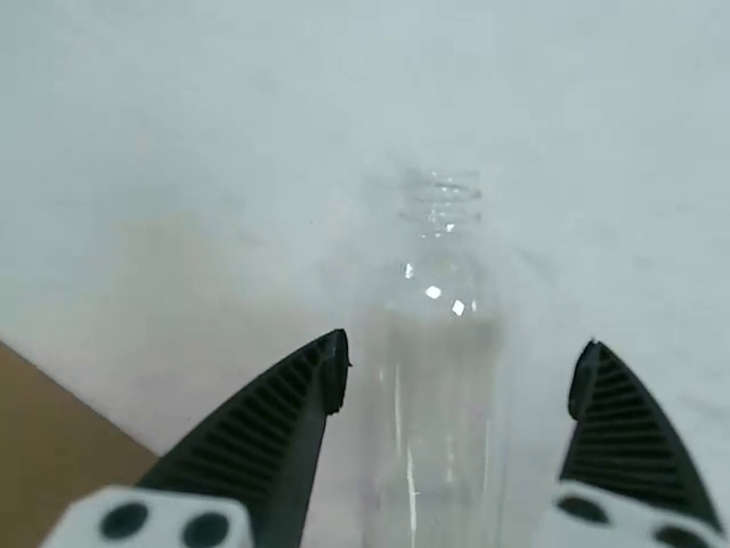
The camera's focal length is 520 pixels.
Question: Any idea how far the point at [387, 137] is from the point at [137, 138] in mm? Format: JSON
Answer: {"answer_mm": 79}

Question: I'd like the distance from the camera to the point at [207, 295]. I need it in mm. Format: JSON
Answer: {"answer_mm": 175}

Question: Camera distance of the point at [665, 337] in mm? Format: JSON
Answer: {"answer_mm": 148}

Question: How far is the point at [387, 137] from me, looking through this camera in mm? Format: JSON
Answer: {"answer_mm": 148}

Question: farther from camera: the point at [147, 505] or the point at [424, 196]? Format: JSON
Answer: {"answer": "point at [424, 196]"}

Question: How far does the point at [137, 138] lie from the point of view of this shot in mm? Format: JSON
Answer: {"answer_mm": 163}

